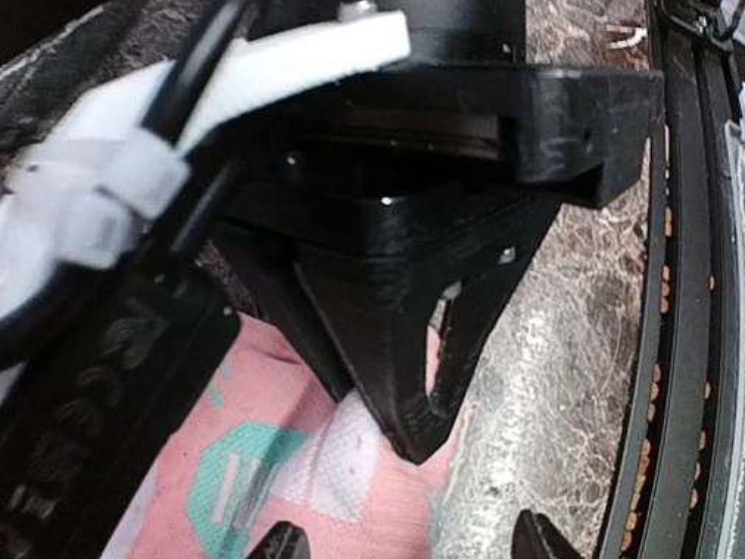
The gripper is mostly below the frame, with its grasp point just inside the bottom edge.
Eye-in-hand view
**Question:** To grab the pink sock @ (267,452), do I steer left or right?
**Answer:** The answer is left.

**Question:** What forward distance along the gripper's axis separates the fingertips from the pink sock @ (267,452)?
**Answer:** That'd be 45 mm.

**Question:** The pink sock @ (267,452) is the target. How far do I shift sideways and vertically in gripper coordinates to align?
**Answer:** It's 41 mm left and 21 mm down.

